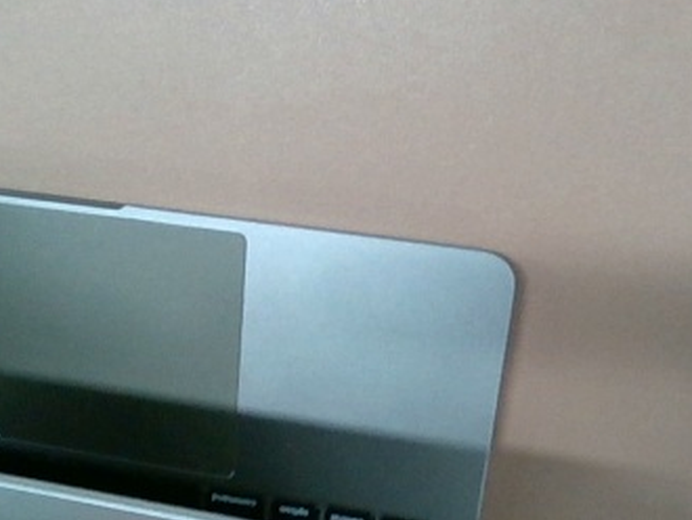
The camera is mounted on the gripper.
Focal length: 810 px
**What's the z-distance of point (600, 198) from the camera?**
24.3 cm

**Estimate how far from the lens point (45, 439) is.**
28.6 cm

**Which object has the greater depth, point (59, 497) or point (575, 80)?**
point (575, 80)

**Give me the depth of point (355, 258).**
25.3 cm

**distance camera point (131, 42)**
26.2 cm

